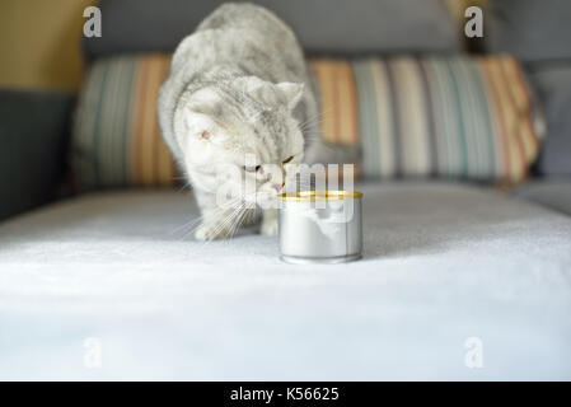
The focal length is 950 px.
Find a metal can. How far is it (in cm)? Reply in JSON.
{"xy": [321, 227], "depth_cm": 92.9}
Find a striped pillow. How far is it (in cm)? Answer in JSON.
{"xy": [355, 112], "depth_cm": 147.1}
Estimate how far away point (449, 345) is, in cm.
81.3
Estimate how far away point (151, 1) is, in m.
1.561
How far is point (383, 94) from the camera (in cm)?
148.3
